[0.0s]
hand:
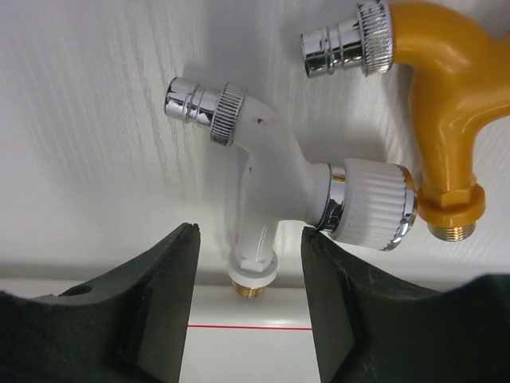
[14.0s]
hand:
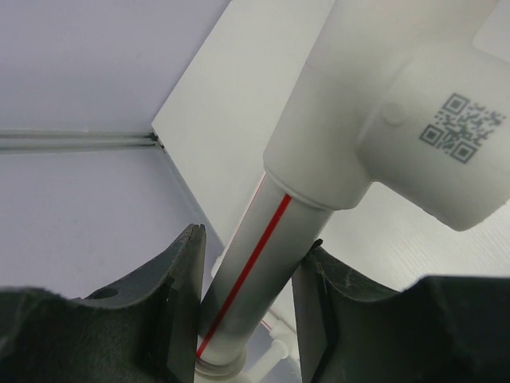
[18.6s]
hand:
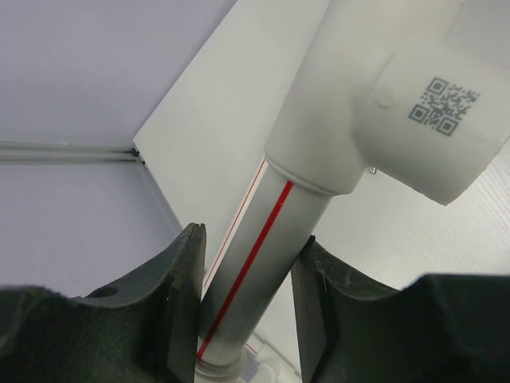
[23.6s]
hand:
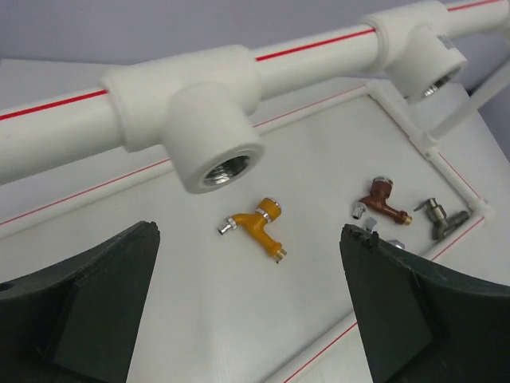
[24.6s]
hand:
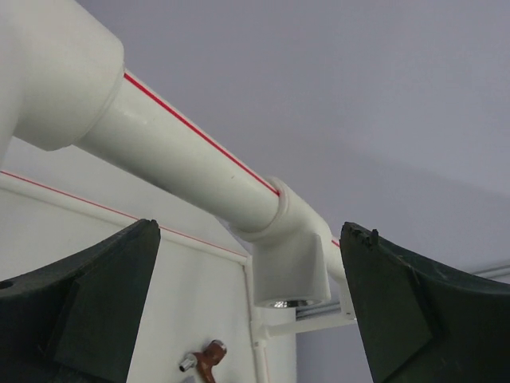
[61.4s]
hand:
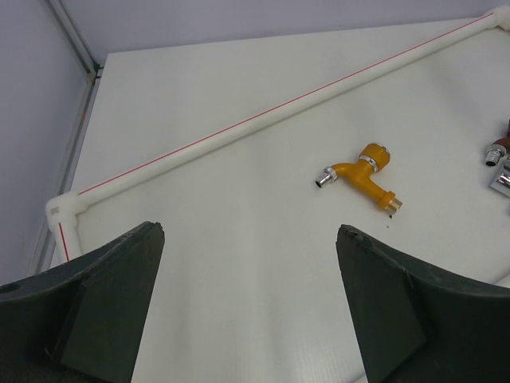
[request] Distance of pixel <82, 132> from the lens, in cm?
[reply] 56.3 cm.
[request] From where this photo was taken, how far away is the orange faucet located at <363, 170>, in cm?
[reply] 43.2 cm.
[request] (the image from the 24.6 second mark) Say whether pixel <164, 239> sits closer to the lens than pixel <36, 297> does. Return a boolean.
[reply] False
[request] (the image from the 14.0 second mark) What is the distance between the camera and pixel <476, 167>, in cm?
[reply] 7.4 cm.
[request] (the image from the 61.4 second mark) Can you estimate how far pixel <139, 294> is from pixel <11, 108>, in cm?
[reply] 48.1 cm.
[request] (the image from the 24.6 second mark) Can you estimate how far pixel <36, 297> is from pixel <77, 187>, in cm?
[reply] 49.5 cm.
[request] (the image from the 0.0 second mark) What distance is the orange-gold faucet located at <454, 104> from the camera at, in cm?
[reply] 10.6 cm.
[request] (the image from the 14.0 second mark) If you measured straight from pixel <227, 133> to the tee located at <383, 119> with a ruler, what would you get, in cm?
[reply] 53.1 cm.
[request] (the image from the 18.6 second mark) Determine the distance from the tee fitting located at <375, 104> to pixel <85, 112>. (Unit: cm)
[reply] 60.9 cm.
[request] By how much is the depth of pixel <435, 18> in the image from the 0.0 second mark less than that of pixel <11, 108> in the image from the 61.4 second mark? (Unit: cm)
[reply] 35.4 cm.
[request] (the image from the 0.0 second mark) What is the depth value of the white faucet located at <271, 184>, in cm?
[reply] 12.9 cm.
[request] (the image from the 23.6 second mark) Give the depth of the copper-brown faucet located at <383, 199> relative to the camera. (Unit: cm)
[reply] 59.0 cm.
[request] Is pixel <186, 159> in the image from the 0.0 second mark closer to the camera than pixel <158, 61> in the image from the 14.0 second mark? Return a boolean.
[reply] True
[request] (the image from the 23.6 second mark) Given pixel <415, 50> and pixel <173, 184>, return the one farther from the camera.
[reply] Pixel <173, 184>.
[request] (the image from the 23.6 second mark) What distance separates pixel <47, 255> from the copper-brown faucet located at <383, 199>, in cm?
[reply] 56.4 cm.
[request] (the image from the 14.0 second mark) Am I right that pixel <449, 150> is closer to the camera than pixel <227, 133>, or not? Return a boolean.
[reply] True
